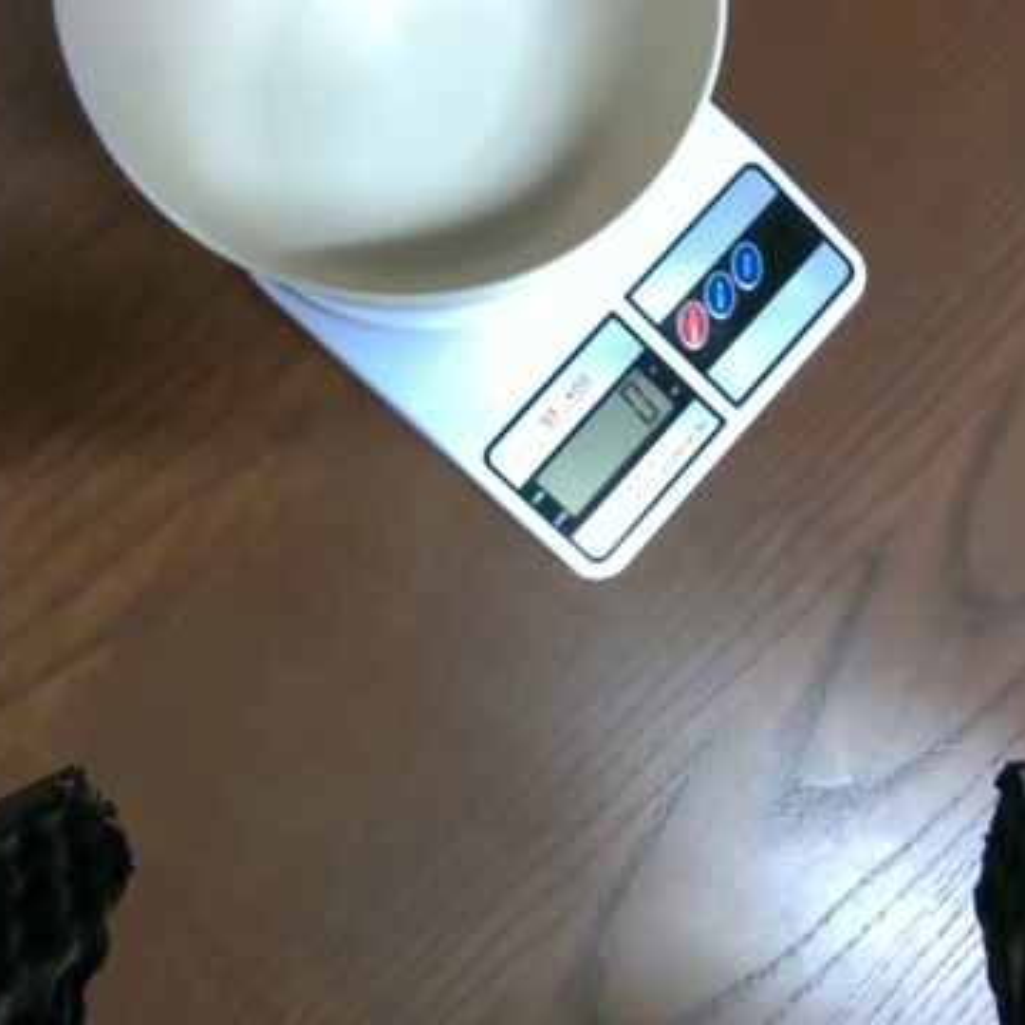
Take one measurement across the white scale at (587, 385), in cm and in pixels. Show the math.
Physical size ≈ 15.1 cm
Edges: (430, 439), (721, 114)
Size in pixels = √((721 − 430)² + (439 − 114)²) = 436 px
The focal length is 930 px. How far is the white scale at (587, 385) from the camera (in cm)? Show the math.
Distance = focal length × physical size ÷ size in pixels = 930 × 15.1 ÷ 436 = 32.2 cm
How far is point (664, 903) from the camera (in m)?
0.325
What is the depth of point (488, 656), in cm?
32.4
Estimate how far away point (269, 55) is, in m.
0.284
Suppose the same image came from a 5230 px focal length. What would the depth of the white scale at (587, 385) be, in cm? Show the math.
Distance = focal length × physical size ÷ size in pixels = 5230 × 15.1 ÷ 436 = 181.1 cm
